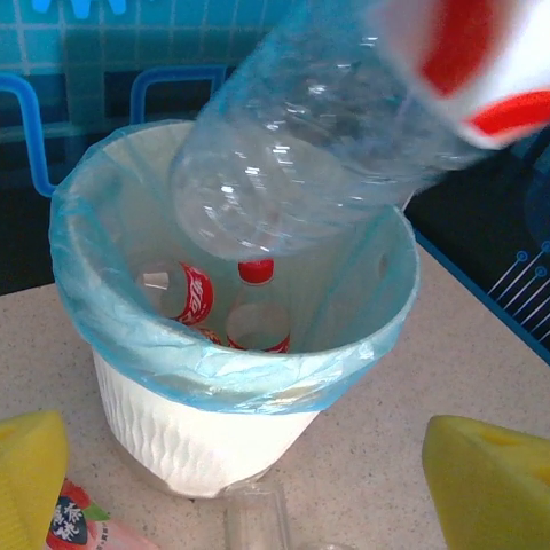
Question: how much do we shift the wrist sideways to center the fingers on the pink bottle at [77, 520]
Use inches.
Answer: Around 5.5 in left.

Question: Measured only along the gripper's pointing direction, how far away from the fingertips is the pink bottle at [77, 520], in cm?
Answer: 17.1 cm forward.

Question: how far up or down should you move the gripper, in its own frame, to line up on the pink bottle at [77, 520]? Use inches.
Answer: You'd move 11.3 in down.

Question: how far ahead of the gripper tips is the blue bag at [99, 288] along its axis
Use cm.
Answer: Roughly 15.6 cm ahead of the tips.

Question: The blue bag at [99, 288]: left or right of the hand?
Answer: Left, as far as I can tell.

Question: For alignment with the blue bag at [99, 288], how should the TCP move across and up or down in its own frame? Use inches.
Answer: Move the gripper 3.3 in left and 2.0 in down.

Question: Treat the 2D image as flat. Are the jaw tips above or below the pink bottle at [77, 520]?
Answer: The jaw tips appear above the pink bottle at [77, 520] in the 2D image.

